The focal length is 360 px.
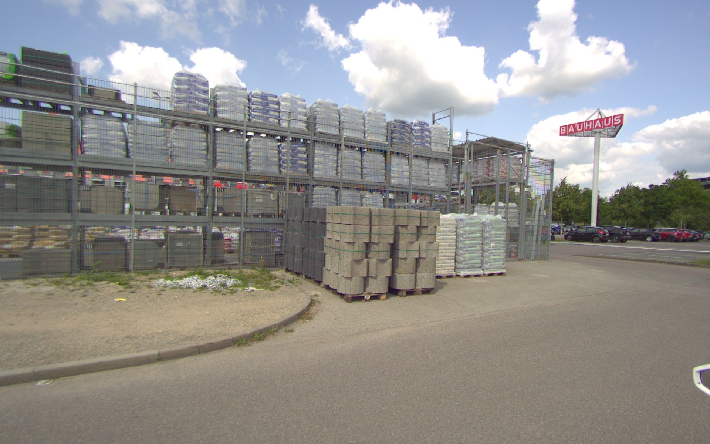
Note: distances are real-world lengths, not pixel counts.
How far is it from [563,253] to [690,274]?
6.06 meters

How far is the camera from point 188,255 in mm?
9219

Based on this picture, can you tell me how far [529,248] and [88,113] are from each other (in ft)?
50.9

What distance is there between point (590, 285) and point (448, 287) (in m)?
3.66

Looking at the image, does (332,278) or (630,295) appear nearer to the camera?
(332,278)

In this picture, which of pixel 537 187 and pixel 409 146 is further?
pixel 537 187

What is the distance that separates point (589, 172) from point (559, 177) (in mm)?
40098

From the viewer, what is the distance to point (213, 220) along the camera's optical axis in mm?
9482

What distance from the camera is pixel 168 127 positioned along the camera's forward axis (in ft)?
29.2

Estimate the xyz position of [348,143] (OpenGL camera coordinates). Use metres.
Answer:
(-0.29, 2.56, -11.97)

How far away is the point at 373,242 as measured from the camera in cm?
660

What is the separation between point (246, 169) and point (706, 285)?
1223 cm

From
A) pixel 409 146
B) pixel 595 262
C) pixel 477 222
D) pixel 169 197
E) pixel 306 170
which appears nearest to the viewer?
pixel 169 197

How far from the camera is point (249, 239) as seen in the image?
9.99 m

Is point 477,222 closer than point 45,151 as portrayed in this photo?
No

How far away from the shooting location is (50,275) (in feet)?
23.0

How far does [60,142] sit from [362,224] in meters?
6.91

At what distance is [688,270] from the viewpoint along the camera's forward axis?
39.7ft

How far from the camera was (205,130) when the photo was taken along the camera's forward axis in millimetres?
9204

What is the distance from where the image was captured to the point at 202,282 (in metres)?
6.82

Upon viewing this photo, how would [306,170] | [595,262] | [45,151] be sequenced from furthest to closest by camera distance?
[595,262] > [306,170] > [45,151]

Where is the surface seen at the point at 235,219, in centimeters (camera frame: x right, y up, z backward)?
(-323, 13, -959)

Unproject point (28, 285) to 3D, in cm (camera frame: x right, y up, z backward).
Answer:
(-561, -99, -621)
